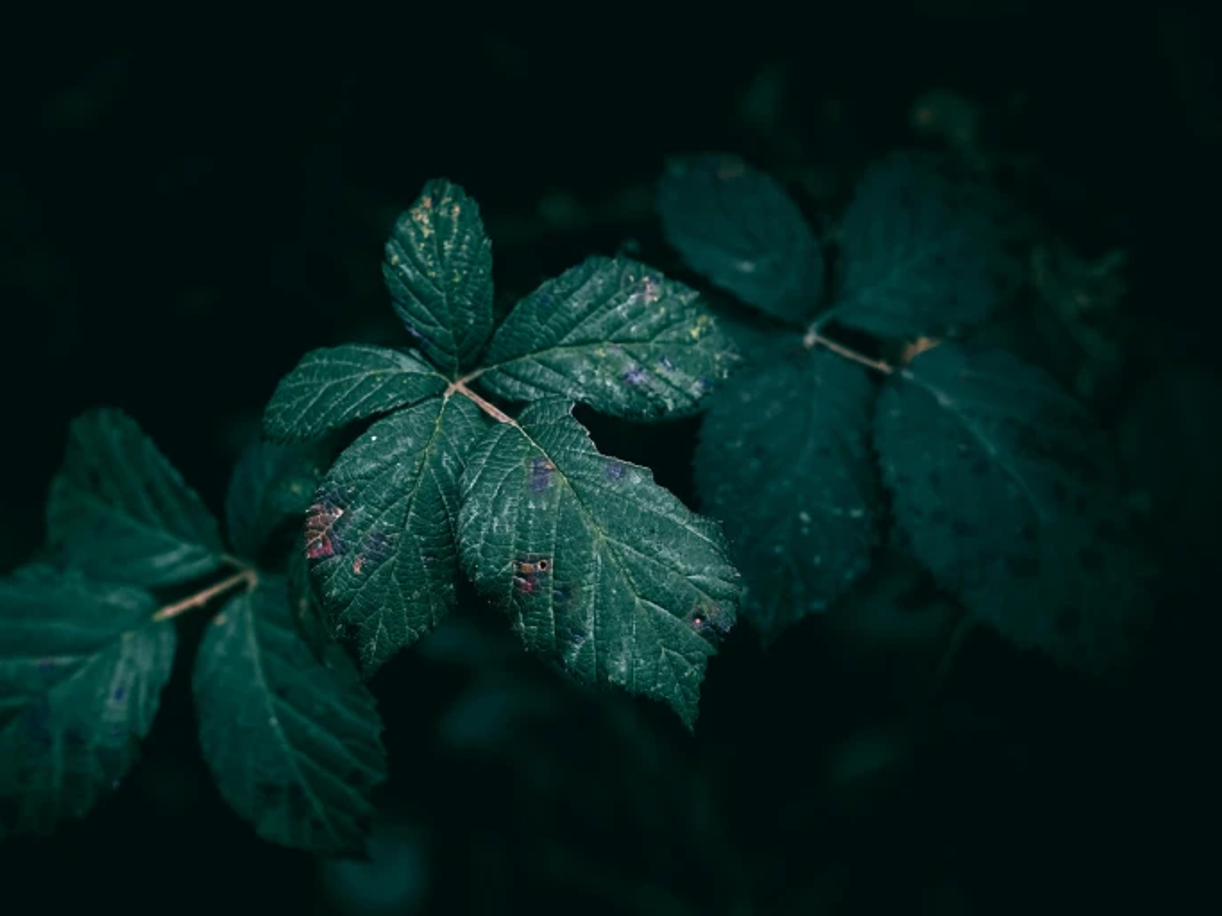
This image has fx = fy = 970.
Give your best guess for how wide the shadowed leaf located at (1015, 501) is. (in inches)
1.9 inches
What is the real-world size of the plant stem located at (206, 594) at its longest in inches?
1.0 inches
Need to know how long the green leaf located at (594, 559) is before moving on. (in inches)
2.2 inches
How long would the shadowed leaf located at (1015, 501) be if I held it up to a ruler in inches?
3.1 inches
